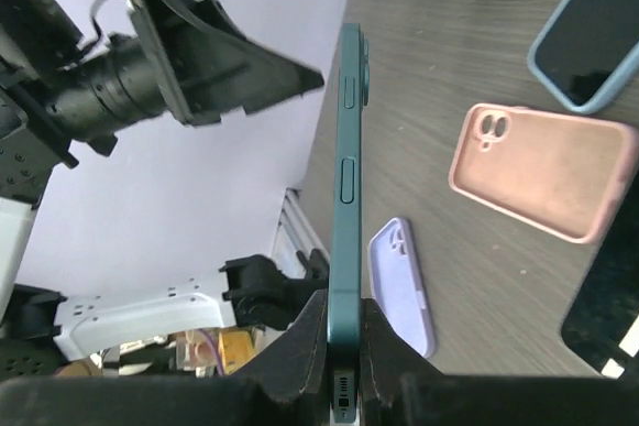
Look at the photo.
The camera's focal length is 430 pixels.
Grasp planning: width of the case at pixel (555, 172)? A rough figure will do. -> The case at pixel (555, 172) has a width of 8 centimetres.
Tell me the distance from the viewpoint to the dark phone at pixel (602, 21). A rough figure will do. -> The distance from the camera to the dark phone at pixel (602, 21) is 26 centimetres.
